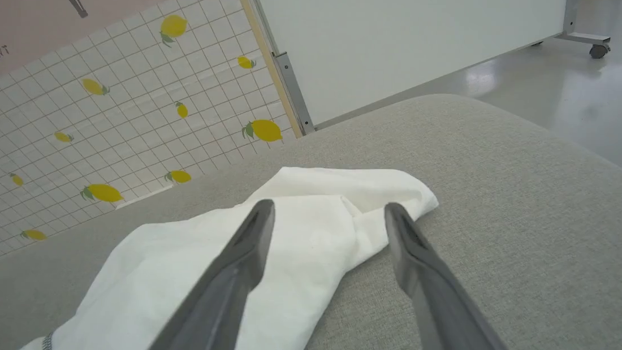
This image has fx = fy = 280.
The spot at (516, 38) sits 107.8 centimeters from the camera.
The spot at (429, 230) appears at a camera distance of 23.1 centimeters.
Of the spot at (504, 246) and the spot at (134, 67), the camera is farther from the spot at (134, 67).
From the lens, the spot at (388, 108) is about 44.5 centimeters away.
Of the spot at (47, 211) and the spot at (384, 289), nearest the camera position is the spot at (384, 289).
